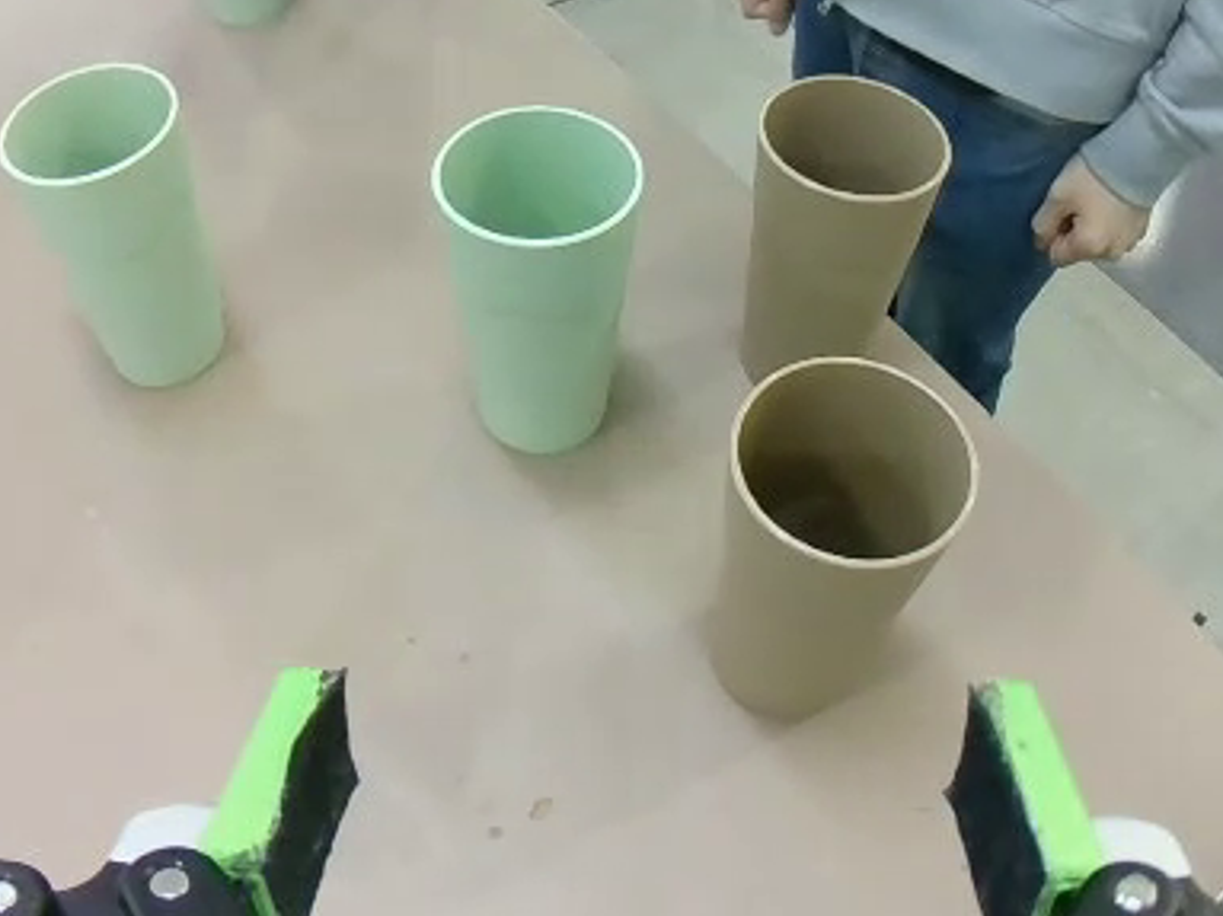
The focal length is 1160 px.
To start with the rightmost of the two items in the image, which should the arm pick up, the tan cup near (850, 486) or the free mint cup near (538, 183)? the tan cup
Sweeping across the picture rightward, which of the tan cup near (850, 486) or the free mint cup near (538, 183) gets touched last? the tan cup
